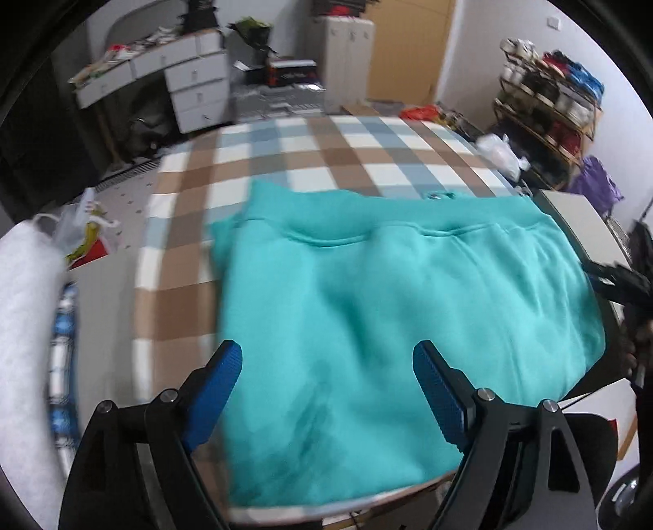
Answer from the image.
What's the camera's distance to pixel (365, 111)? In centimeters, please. 110.5 cm
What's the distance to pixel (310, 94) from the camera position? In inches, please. 37.9 in
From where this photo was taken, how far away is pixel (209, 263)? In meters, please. 0.277 m
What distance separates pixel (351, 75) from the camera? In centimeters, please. 105.1 cm
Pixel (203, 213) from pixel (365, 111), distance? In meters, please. 1.184 m
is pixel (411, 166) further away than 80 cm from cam no
